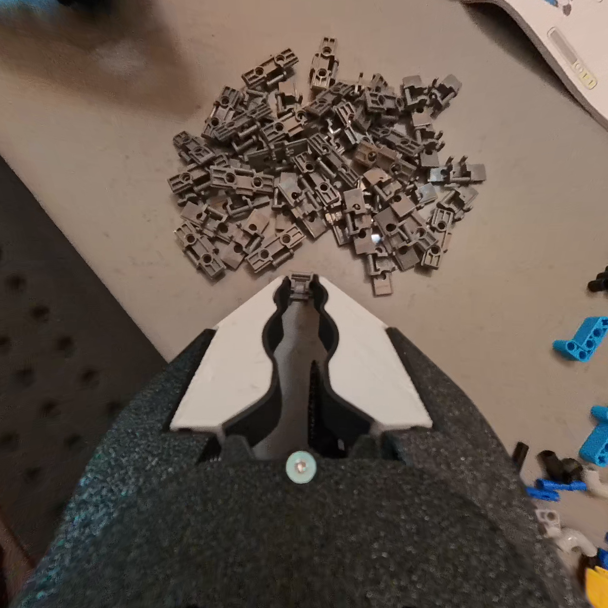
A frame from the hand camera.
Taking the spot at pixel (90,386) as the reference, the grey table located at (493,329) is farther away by 2.6 centimeters.
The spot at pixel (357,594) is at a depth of 3.7 centimeters.
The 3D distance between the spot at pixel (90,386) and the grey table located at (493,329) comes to 23.0 centimeters.
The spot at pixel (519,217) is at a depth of 16.5 centimeters.
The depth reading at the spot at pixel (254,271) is 15.3 centimeters.
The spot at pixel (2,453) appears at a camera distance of 12.6 centimeters.
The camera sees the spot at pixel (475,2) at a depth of 17.5 centimeters.
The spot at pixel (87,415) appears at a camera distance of 12.9 centimeters.
